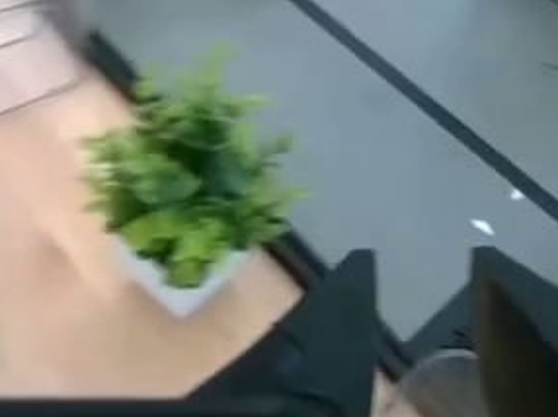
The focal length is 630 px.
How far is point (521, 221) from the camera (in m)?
1.727
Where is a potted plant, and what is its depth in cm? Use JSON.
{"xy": [192, 199], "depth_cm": 33.6}
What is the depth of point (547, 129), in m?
2.017
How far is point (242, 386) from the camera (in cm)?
6.1
